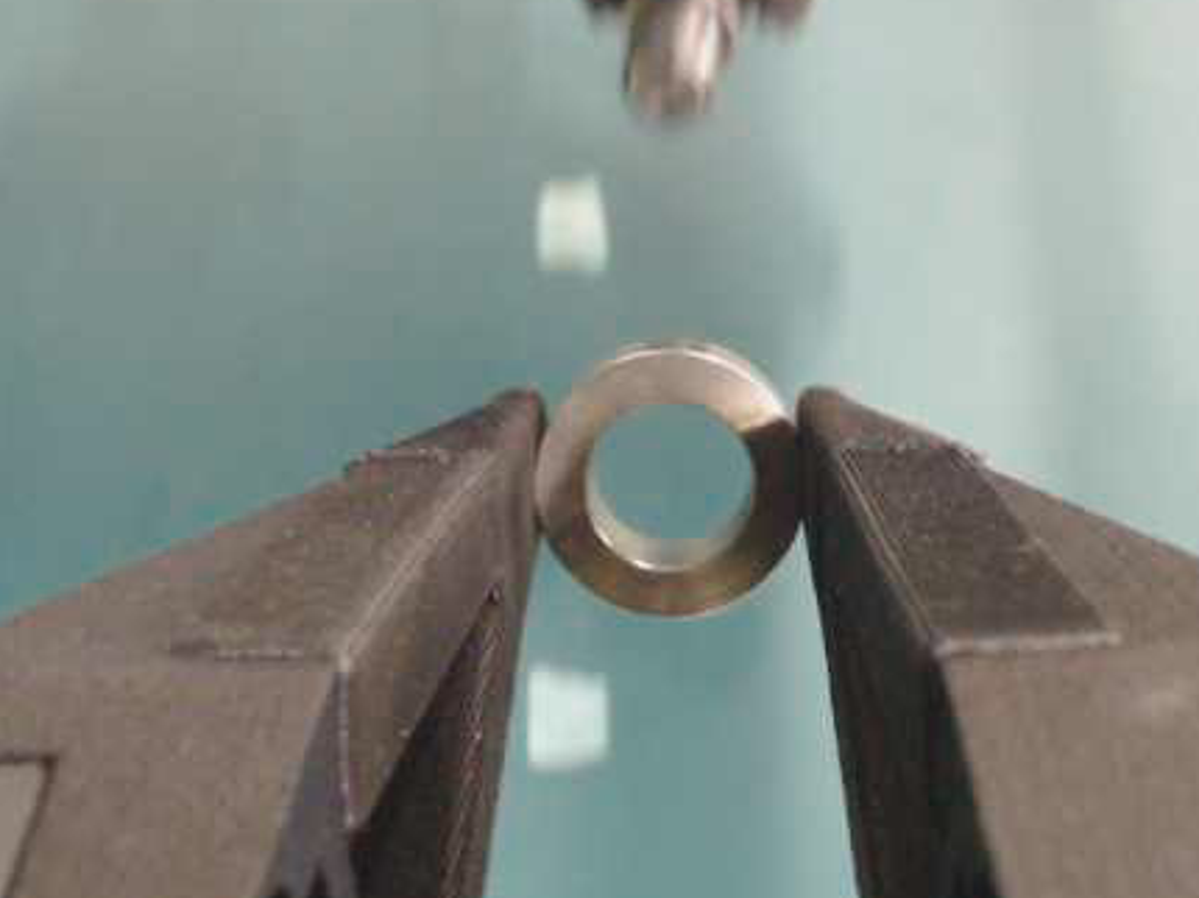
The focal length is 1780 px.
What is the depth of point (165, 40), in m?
0.328
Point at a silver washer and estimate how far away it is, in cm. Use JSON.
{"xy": [653, 575], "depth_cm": 16.2}
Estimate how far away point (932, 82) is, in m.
0.337
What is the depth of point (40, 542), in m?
0.282
